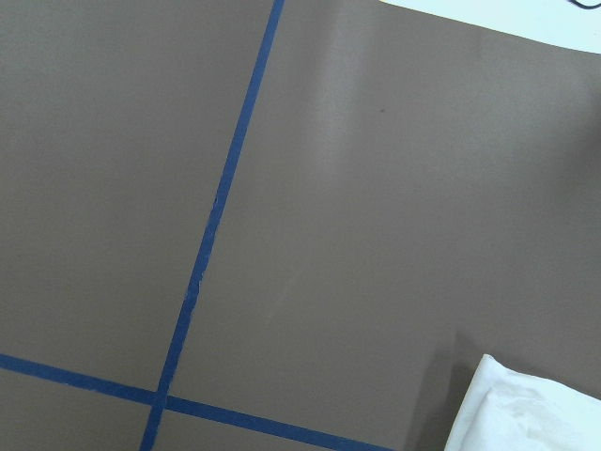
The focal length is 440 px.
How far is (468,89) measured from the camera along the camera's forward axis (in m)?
0.41

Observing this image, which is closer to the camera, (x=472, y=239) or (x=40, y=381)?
(x=40, y=381)

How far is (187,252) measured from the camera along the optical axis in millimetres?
360

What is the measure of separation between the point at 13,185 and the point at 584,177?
50.2 centimetres

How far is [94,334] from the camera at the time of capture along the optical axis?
340mm

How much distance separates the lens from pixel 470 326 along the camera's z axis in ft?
1.18

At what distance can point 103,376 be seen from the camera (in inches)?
13.13

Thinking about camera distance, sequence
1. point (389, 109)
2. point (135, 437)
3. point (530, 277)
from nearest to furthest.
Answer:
point (135, 437), point (530, 277), point (389, 109)

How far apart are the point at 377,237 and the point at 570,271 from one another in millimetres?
169

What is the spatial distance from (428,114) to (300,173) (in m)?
0.13

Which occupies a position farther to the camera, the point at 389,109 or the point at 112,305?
the point at 389,109

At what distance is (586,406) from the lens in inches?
13.57

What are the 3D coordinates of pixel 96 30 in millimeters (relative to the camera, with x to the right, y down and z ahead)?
(-190, -184, 405)

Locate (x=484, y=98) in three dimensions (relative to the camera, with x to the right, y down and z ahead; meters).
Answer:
(0.173, -0.123, 0.412)

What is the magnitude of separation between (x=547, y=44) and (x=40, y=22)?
0.49m

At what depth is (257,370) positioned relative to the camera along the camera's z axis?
0.34m

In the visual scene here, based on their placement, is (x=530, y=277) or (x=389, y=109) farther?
(x=389, y=109)

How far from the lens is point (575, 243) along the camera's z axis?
38.2 cm

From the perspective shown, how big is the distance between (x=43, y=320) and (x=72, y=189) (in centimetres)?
10.9

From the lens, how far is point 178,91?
1.297 ft

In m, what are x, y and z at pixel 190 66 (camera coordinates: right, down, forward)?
(-0.102, -0.149, 0.402)

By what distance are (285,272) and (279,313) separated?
1.34 inches

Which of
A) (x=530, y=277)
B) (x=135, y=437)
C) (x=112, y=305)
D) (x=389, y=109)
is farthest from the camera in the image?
(x=389, y=109)
